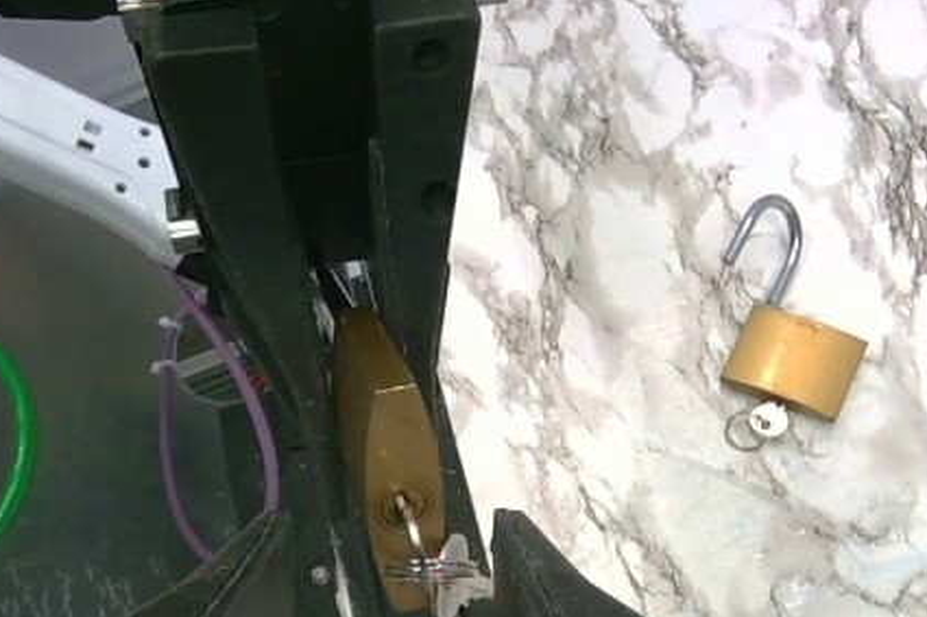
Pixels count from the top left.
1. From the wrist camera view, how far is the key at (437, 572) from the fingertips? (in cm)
Something like 3.2 centimeters.
